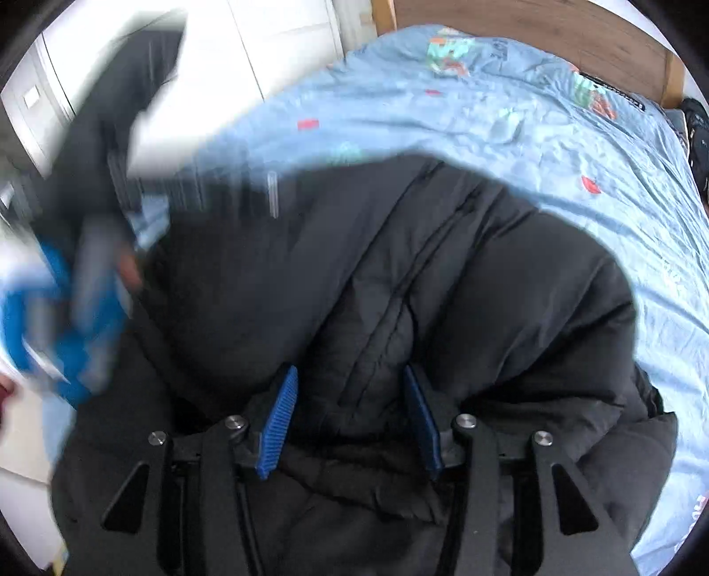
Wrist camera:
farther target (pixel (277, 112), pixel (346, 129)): pixel (277, 112)
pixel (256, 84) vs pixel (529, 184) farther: pixel (256, 84)
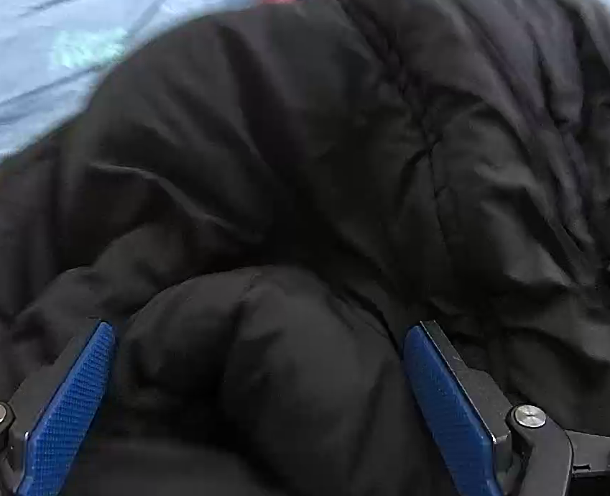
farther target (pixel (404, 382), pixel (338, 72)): pixel (338, 72)
